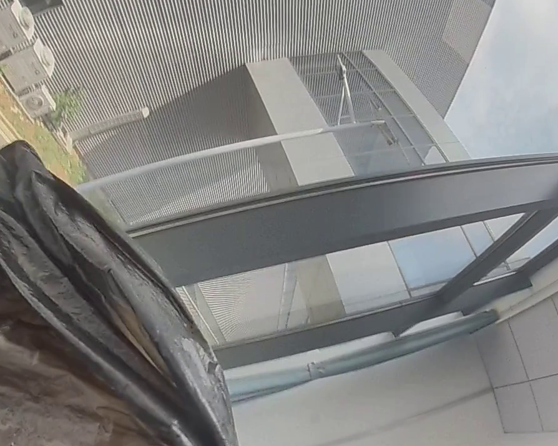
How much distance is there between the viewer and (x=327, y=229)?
0.849 m

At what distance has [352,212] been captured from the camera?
0.866 meters

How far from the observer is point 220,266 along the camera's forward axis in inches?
30.93

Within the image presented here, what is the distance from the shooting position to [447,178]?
941 mm

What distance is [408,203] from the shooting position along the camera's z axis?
0.897 meters

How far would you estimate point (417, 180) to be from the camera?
920mm

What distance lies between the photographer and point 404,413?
235.6 centimetres
